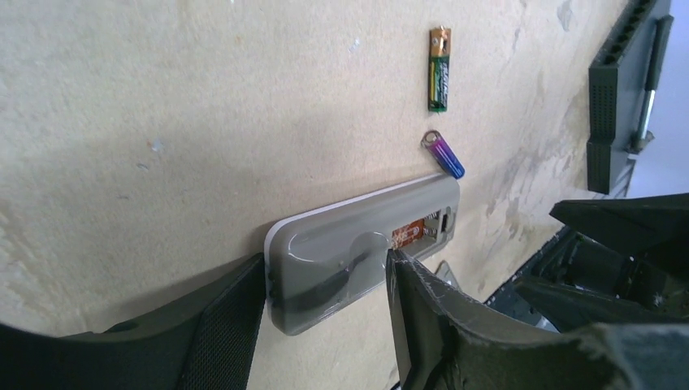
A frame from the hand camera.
fingertip plane to the little purple stick battery at (x=434, y=142) ... 7.3 centimetres.
the little dark stick battery at (x=441, y=34) distance from fingertips ... 12.3 centimetres.
the little purple stick battery at (x=434, y=142) left/right of gripper ... Right.
